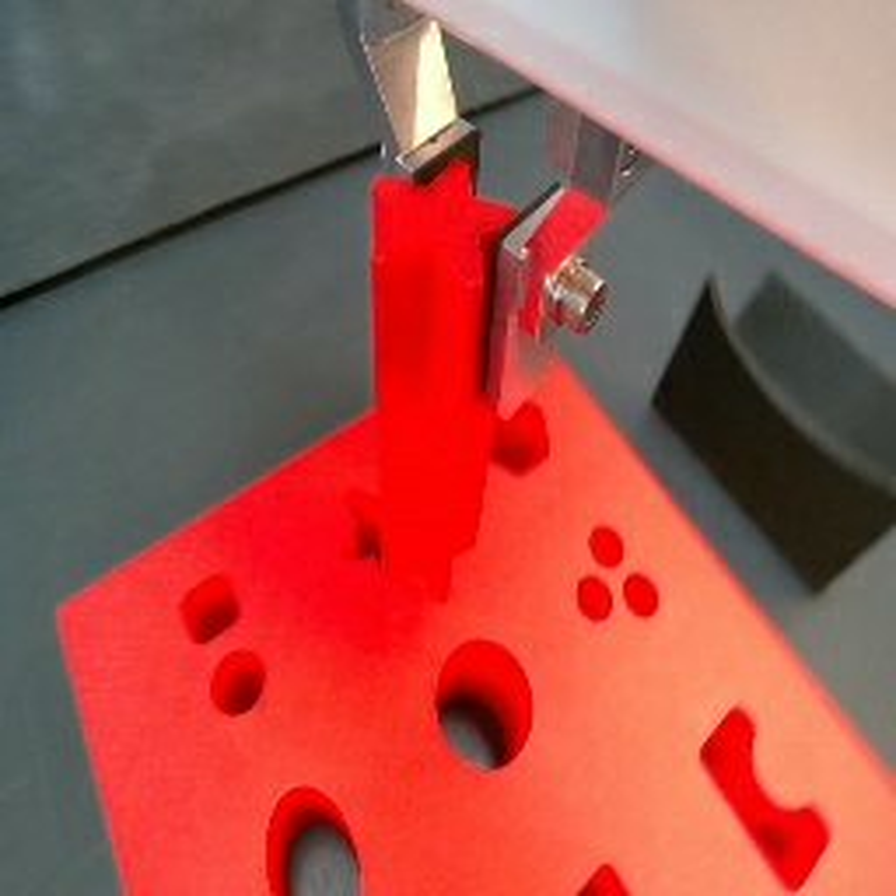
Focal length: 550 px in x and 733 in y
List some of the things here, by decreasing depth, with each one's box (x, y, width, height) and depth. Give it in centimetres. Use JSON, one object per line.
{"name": "black curved block", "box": [654, 276, 242, 312], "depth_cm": 26.2}
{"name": "red board with holes", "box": [60, 364, 836, 532], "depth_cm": 19.8}

